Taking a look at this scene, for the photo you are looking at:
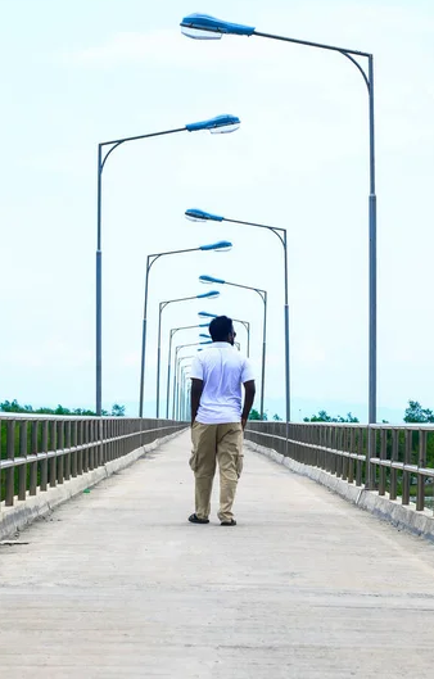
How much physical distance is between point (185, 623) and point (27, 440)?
7.82m

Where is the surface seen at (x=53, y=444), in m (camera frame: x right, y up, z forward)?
(-2.00, -1.29, 19.15)

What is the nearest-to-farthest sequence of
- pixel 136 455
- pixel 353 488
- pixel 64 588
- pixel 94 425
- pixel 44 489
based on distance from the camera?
pixel 64 588
pixel 44 489
pixel 353 488
pixel 94 425
pixel 136 455

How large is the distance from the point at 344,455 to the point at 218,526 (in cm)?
858

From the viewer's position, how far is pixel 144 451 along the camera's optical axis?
4761cm

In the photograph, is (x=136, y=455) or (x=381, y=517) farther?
(x=136, y=455)

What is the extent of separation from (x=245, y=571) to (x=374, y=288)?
1177 cm

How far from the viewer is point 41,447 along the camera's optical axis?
17776 millimetres

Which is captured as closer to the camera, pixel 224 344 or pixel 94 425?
pixel 224 344

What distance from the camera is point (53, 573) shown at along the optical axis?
1113cm

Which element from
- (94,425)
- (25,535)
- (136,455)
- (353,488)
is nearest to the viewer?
(25,535)

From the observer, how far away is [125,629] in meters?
8.36

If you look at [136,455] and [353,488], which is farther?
[136,455]

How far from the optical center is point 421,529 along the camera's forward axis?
15.5 metres

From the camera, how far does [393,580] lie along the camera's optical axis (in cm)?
1113

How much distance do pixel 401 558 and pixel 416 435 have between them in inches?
142

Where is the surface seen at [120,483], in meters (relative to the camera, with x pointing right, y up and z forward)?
(-1.64, -2.43, 26.44)

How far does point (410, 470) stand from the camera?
16.7 meters

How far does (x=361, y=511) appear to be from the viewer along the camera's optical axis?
19.6 metres

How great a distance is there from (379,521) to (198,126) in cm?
1457

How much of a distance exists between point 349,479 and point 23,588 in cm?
1333

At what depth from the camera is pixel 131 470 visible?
3311cm

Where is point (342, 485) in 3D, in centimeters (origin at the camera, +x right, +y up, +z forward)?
(187, -219, 2340)
